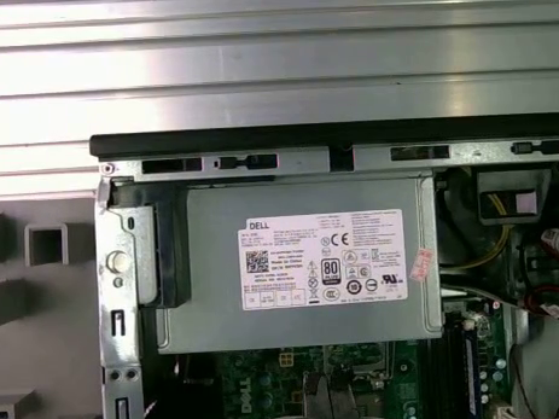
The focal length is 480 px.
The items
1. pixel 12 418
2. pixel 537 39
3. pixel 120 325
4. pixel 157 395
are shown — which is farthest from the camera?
pixel 537 39

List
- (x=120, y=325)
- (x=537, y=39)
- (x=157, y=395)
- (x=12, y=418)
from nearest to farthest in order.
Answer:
(x=120, y=325), (x=157, y=395), (x=12, y=418), (x=537, y=39)

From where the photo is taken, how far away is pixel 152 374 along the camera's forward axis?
22.4cm

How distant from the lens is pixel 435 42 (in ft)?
1.261

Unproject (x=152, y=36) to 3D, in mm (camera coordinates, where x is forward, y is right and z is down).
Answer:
(390, -102, -140)

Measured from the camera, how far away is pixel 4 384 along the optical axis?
37.8 cm

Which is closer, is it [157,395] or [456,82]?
[157,395]

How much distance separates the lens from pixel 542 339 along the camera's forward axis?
14.57 inches

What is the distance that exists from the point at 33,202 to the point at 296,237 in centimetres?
25.9

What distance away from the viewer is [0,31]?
0.392 meters

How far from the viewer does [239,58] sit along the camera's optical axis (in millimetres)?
387

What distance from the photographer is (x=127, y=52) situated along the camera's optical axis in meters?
0.390

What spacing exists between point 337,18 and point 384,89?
70 millimetres

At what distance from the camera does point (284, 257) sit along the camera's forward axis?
0.735 feet

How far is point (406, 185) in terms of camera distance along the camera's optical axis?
0.223 metres

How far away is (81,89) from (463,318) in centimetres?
34.9

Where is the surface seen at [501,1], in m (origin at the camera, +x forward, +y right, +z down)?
(0.384, 0.183, -0.171)

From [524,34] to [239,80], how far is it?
0.237m

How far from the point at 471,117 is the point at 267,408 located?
26.1cm

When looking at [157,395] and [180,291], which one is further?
[157,395]

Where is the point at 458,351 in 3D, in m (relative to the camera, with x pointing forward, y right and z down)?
(0.352, 0.133, 0.106)

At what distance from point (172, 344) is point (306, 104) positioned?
23.0cm
